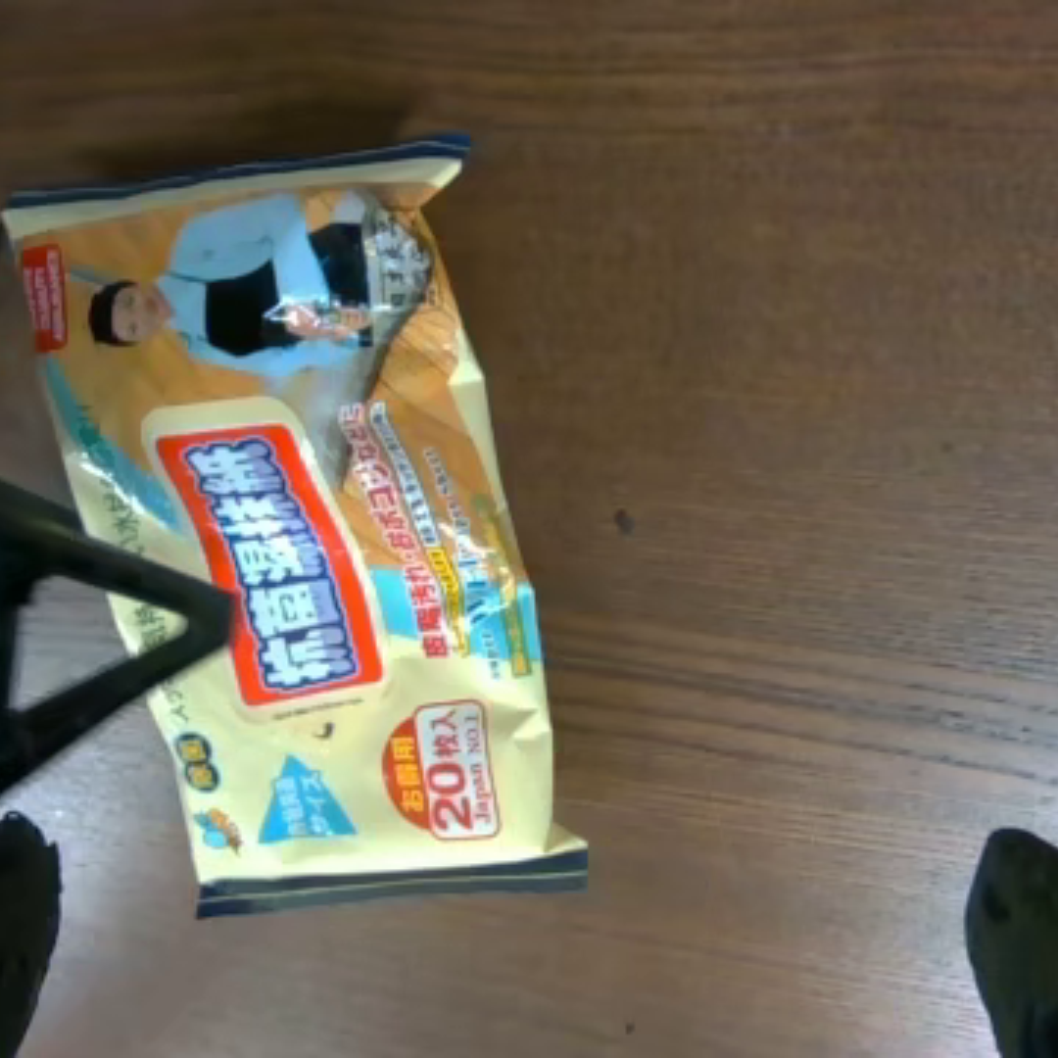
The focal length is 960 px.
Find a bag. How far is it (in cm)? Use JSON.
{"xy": [260, 368], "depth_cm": 24.9}
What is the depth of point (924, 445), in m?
0.246
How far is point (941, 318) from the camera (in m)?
0.238
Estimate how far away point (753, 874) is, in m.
0.284
